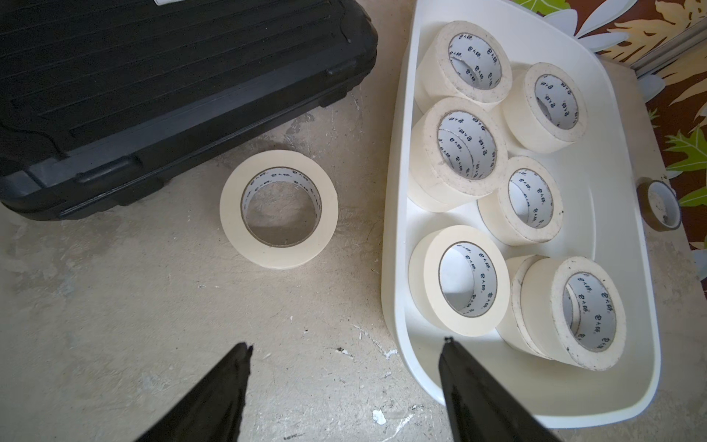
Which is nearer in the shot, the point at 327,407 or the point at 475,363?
the point at 475,363

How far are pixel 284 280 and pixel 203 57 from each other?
21.4cm

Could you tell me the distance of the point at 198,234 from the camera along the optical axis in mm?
258

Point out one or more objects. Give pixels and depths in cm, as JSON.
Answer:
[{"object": "floor", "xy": [115, 306], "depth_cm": 22.7}, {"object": "loose roll", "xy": [234, 214], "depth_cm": 23.8}]

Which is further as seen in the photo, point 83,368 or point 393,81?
point 393,81

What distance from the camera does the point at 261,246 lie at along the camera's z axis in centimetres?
23.8

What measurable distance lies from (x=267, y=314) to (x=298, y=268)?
0.05 m

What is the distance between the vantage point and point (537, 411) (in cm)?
22.3

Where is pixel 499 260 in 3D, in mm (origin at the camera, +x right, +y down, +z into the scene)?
(182, 50, 303)

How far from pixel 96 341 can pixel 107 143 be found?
6.44 inches

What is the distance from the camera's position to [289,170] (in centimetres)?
26.9

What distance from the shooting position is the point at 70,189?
18.7 cm

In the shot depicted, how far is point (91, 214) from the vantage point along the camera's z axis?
23.7 centimetres

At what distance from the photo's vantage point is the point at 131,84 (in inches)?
7.91

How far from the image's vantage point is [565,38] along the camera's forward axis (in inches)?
14.34

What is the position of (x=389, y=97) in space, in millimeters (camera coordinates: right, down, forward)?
(57, -164, 365)

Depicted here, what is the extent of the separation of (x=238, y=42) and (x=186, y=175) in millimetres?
137
